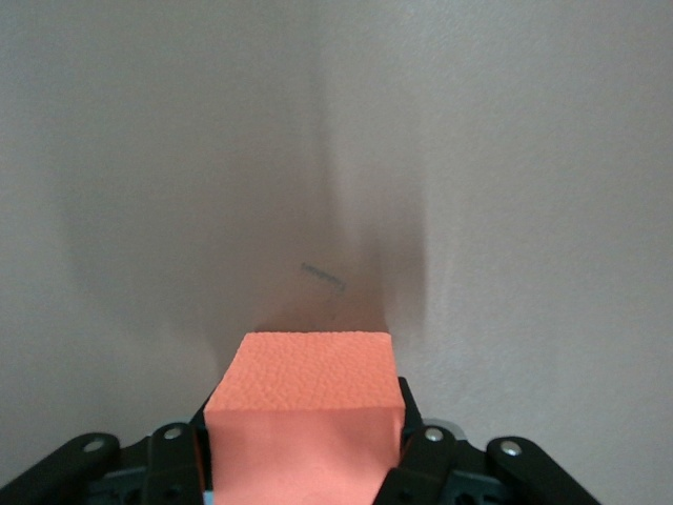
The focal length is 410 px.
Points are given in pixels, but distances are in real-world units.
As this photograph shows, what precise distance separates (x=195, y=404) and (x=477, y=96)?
0.572 ft

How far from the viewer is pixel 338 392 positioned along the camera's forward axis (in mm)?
121

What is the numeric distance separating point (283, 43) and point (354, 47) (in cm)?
2.7

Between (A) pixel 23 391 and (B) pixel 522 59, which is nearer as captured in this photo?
(B) pixel 522 59

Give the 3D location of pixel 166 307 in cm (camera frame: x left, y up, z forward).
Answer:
(7.4, -2.2, 17.3)

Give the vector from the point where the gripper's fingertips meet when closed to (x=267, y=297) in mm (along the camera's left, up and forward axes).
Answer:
(20, 45, 7)

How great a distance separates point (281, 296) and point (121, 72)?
108 mm

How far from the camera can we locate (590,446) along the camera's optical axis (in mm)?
175

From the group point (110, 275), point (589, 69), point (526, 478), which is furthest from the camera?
point (110, 275)

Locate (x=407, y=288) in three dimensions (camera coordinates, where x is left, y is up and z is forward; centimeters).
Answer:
(-2.8, -1.3, 16.8)

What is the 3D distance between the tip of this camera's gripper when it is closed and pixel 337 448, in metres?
0.05

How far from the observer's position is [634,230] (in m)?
0.16

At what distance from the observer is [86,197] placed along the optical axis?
0.545 ft

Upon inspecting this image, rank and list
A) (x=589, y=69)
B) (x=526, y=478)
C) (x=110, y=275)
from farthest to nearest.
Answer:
(x=110, y=275) > (x=589, y=69) > (x=526, y=478)

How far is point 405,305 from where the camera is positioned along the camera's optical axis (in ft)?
0.56

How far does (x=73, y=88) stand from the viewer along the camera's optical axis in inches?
6.24

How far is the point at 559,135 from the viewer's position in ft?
0.51

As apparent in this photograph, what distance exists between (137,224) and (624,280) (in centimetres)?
20.0

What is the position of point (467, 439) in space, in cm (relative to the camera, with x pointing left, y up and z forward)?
(-5.6, -8.0, 17.8)

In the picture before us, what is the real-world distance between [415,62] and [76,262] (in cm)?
16.0

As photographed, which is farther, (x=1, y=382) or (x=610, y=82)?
(x=1, y=382)

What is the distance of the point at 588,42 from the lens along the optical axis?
0.486 ft

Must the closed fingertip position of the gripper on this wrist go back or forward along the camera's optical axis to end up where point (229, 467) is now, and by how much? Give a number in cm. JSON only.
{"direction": "back", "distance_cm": 4.8}

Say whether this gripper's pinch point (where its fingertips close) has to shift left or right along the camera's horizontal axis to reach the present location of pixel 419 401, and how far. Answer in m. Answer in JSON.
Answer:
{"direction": "right", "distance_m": 0.045}

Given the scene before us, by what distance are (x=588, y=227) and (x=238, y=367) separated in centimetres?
14.3

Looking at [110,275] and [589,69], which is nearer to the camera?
[589,69]

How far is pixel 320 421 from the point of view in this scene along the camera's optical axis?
114mm
